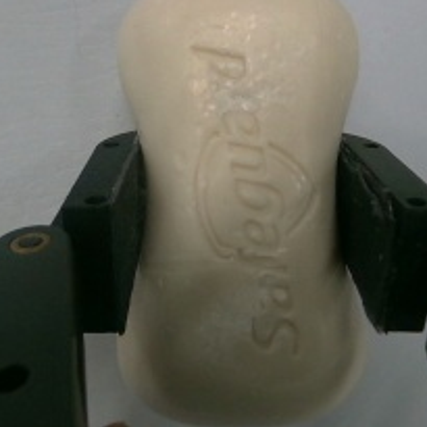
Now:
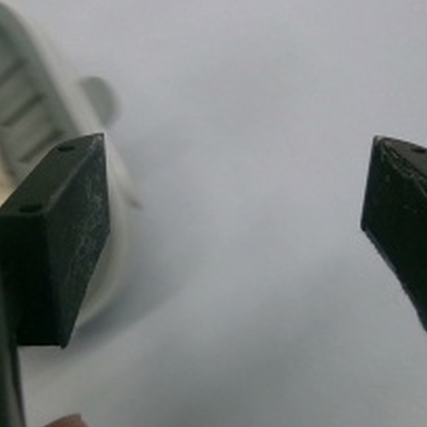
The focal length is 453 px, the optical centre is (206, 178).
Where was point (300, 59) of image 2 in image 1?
out of view
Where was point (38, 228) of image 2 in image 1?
on the gripper
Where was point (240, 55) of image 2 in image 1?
out of view
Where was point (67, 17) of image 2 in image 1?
out of view
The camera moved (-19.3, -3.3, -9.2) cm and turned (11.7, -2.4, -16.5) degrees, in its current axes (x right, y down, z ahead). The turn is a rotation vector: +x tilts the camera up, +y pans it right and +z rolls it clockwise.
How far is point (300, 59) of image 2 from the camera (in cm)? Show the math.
In image 1: out of view, so can't triangulate
Depth by eye ≈ 22.9 cm
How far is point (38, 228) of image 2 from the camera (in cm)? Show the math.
In image 1: it moves with the camera, so can't triangulate
Depth by eye ≈ 7.3 cm
